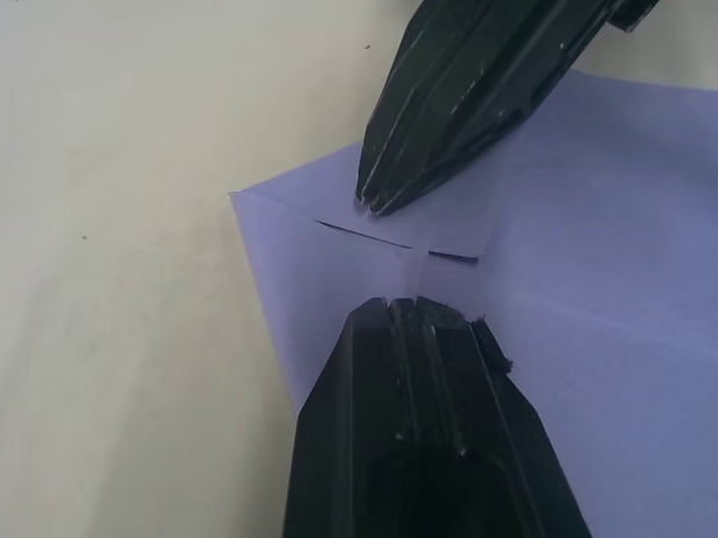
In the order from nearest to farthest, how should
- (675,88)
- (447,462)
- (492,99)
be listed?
1. (447,462)
2. (492,99)
3. (675,88)

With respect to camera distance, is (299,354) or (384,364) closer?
(384,364)

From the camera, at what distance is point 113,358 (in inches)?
4.00

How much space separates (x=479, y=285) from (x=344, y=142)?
2.10 inches

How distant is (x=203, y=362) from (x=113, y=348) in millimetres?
22

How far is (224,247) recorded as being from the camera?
0.111 m

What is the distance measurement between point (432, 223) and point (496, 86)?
0.110 feet

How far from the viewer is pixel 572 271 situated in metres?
0.100

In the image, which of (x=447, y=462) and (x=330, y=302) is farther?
(x=330, y=302)

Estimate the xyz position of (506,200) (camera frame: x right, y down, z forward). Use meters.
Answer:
(0.034, -0.016, 0.107)

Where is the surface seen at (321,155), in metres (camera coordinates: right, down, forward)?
(-0.010, -0.029, 0.119)

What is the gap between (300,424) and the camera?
6.4 centimetres

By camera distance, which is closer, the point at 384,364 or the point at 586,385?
the point at 384,364

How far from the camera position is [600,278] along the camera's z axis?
99 mm

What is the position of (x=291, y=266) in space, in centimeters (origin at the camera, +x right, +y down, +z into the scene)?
(-1.5, -0.1, 10.3)

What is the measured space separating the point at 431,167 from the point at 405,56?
0.022 meters

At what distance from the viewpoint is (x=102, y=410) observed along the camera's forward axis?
0.097 metres

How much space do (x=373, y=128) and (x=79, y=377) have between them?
0.273ft

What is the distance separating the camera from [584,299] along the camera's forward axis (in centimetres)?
9.8

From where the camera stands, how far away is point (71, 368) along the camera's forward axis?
0.333ft

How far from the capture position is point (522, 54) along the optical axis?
79 millimetres

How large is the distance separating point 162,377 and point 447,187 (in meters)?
0.077

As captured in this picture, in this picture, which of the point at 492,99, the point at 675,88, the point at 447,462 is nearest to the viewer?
the point at 447,462
